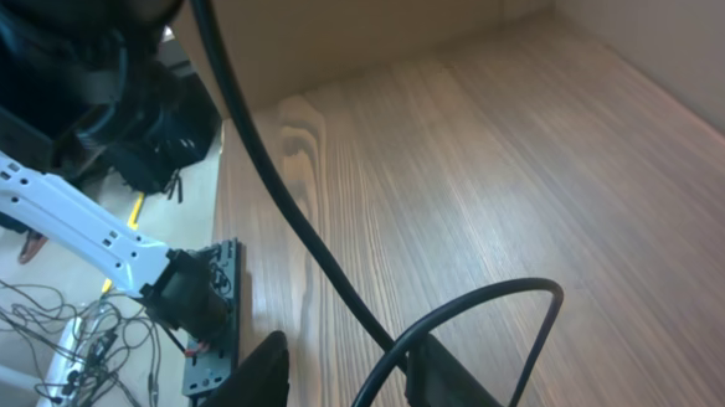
pixel x=296, y=339 distance from pixel x=159, y=256 (inches):
8.3
pixel x=159, y=256 camera depth (inches):
17.7
pixel x=387, y=143 depth value (inches):
29.5
Euclidean distance pixel x=387, y=143 to pixel x=88, y=257 (inches):
19.9
pixel x=698, y=266 observed depth (inches):
18.8
